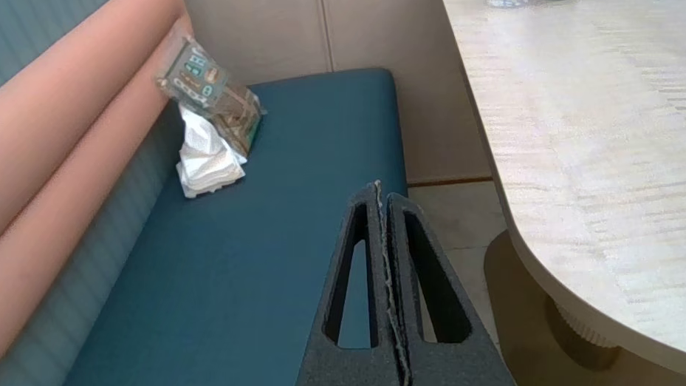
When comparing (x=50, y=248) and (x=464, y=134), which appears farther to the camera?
(x=464, y=134)

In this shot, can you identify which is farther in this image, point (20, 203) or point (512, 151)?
point (20, 203)

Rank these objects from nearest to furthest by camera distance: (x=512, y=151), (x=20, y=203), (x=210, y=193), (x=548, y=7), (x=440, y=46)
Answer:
(x=512, y=151) < (x=20, y=203) < (x=548, y=7) < (x=210, y=193) < (x=440, y=46)

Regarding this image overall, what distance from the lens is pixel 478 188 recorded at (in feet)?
5.512

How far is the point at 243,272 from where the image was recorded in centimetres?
81.8

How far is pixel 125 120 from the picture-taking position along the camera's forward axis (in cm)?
87.1

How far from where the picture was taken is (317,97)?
1.317m

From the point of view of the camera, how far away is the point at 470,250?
57.31 inches

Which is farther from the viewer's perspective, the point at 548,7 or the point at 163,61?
the point at 163,61

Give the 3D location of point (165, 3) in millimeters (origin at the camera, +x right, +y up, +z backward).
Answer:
(-404, 434, -1104)

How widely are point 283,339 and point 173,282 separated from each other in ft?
0.837

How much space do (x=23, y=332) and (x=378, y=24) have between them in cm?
117.0

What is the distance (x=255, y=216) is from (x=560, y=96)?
60.0 centimetres

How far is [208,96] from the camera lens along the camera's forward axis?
108.4cm

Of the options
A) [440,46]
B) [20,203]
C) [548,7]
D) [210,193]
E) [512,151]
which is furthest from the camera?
[440,46]

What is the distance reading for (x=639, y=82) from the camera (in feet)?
1.745

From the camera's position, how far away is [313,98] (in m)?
1.319

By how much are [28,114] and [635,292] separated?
0.738 meters

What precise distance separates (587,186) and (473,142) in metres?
1.268

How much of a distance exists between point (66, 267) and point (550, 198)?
2.374 feet

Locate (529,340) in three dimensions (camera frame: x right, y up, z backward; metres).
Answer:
(0.454, -0.357, -1.130)

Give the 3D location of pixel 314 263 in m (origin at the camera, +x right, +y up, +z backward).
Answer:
(-0.047, -0.121, -0.811)
